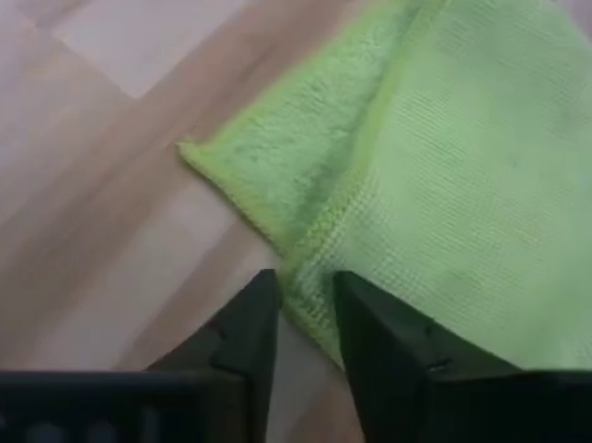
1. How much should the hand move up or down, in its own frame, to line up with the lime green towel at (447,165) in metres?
0.025 meters up
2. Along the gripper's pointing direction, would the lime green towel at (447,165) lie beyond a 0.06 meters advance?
No
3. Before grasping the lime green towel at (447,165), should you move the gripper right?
Yes
